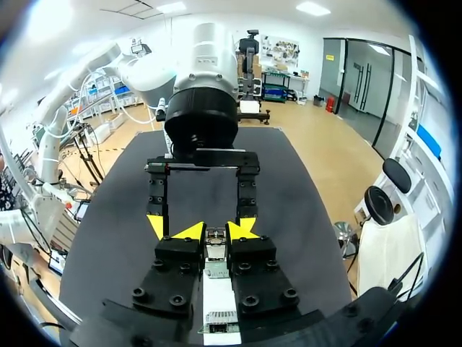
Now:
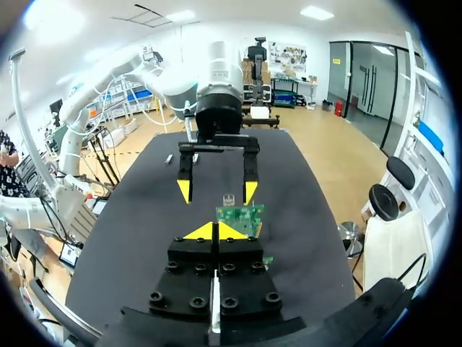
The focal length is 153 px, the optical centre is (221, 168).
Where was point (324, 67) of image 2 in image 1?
[317, 63]
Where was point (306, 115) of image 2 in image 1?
[297, 110]
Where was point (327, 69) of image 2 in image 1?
[320, 64]
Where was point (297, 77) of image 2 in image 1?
[288, 72]
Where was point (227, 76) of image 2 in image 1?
[215, 64]
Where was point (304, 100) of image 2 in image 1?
[295, 95]
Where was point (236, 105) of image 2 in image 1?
[228, 107]
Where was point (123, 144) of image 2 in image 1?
[109, 140]
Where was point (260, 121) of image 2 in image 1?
[250, 115]
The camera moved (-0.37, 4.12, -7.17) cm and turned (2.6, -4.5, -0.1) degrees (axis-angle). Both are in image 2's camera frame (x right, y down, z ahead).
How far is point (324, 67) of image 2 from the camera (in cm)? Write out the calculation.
In image 1: (317, 63)
Lens distortion: too large to triangulate
Estimated depth ≈ 288.1 cm
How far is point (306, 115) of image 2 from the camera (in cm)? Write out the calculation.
In image 1: (297, 110)
Lens distortion: too large to triangulate
Estimated depth ≈ 290.8 cm
